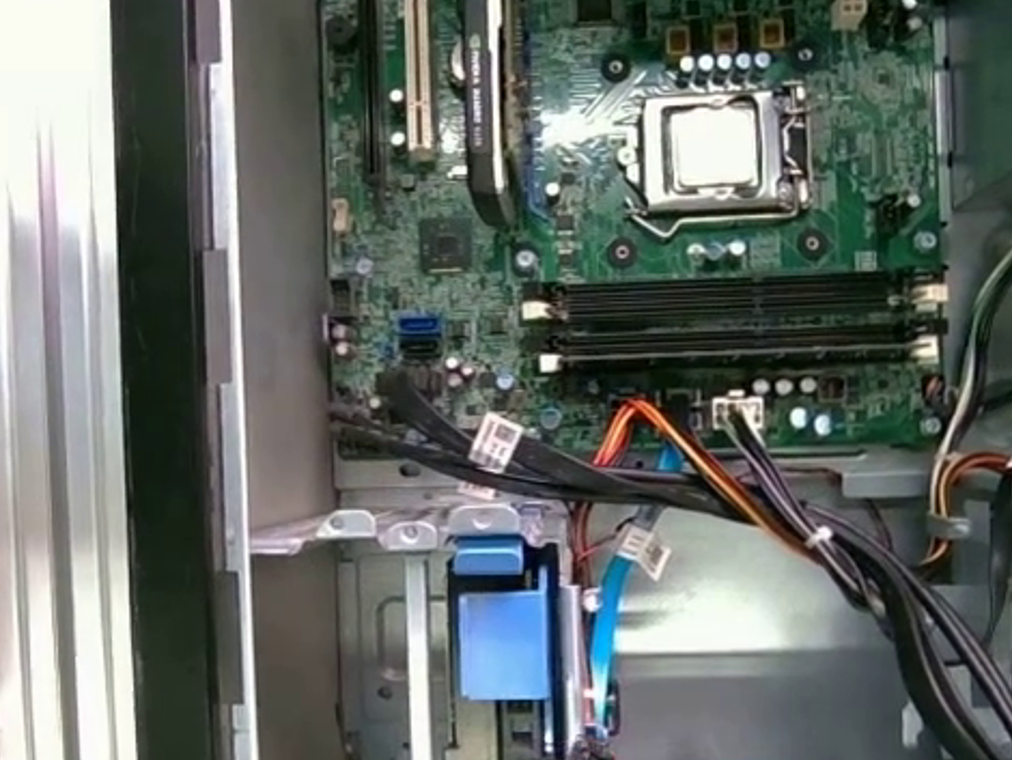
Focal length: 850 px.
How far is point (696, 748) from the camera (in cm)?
36.1
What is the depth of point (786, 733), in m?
0.358
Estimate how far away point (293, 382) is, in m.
0.307
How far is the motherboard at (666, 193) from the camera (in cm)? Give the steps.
Real size ≈ 24.5 cm
Opposite edges: (330, 193), (939, 193)
Size in pixels = 939 − 330 = 609 px
Distance from the camera = focal length × real size ÷ size in pixels = 850 × 24.5 ÷ 609 = 34.2 cm
